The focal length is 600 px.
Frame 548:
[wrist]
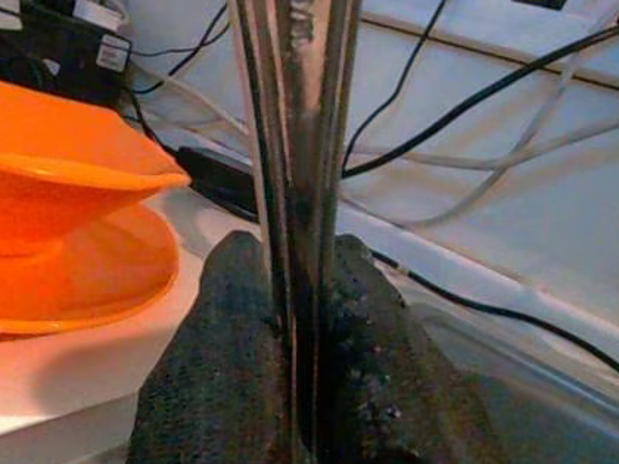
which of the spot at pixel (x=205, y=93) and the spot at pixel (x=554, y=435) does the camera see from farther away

The spot at pixel (x=205, y=93).

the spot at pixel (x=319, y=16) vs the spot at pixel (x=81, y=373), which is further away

The spot at pixel (x=81, y=373).

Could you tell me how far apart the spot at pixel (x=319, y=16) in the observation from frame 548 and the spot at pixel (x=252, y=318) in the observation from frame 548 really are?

3.6 centimeters.

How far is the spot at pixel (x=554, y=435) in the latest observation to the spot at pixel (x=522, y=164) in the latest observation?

20.0 centimeters.

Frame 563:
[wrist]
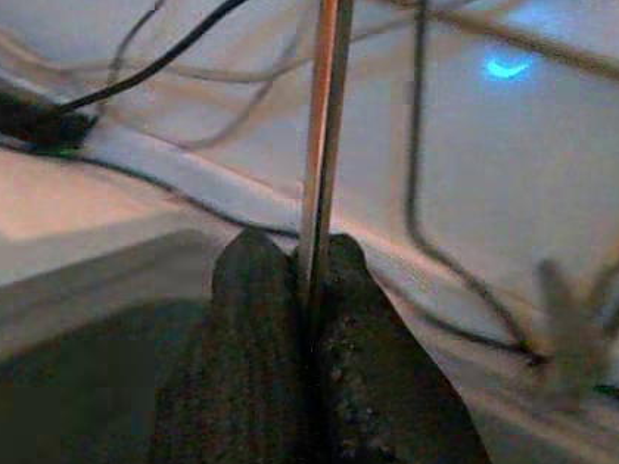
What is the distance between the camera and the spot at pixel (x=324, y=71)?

6.8 centimeters.

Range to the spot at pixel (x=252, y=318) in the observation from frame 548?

7.1 centimeters.

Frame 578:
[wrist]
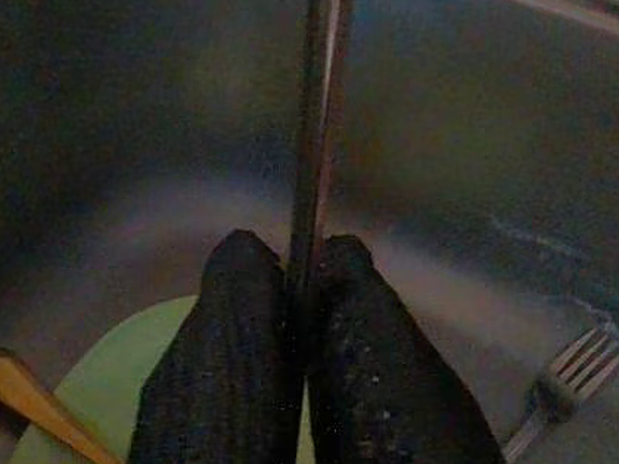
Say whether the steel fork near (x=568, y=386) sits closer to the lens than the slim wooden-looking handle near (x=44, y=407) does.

No.

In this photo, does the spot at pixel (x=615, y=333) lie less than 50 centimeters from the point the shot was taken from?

Yes.

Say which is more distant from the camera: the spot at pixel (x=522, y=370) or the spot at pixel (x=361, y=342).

The spot at pixel (x=522, y=370).

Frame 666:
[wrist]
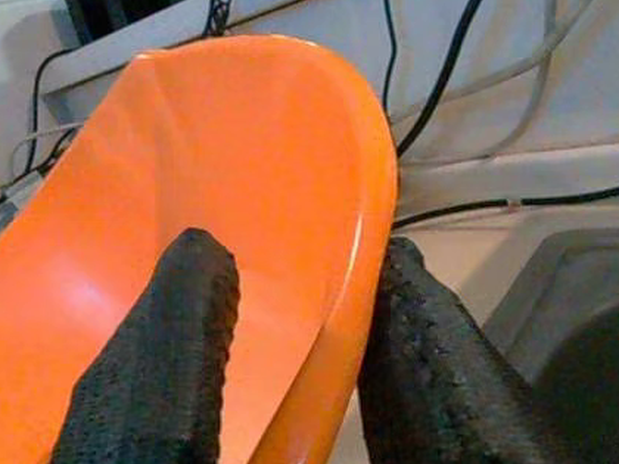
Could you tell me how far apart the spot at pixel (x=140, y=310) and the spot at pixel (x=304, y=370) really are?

2.3 centimeters.

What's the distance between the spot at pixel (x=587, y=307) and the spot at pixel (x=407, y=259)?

26.4 centimeters.

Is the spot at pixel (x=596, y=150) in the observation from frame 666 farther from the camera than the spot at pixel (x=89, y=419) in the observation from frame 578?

Yes.

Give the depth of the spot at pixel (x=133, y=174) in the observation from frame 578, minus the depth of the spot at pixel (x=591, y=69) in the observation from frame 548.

-15.9 centimeters.

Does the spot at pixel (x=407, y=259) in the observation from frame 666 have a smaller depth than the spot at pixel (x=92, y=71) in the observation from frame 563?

Yes.

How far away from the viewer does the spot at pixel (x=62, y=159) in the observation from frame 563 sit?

44.3 centimeters.

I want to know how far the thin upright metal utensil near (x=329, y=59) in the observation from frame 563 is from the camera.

6.8 centimeters.

